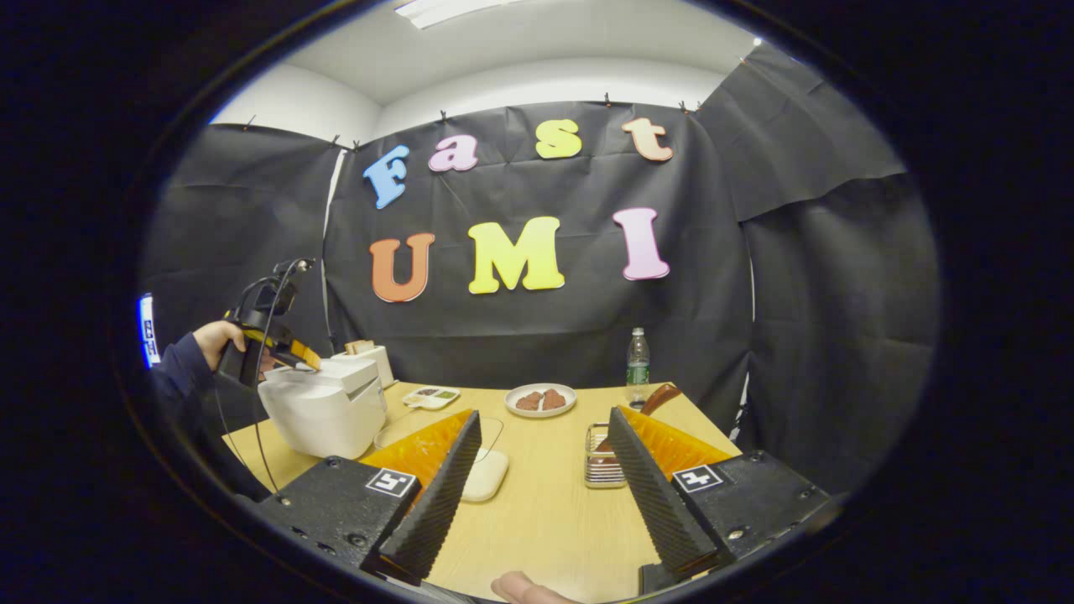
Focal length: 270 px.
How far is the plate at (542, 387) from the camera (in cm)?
76.4
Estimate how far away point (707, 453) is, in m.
0.08
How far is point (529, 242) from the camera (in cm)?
99.2
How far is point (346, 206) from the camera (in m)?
0.92
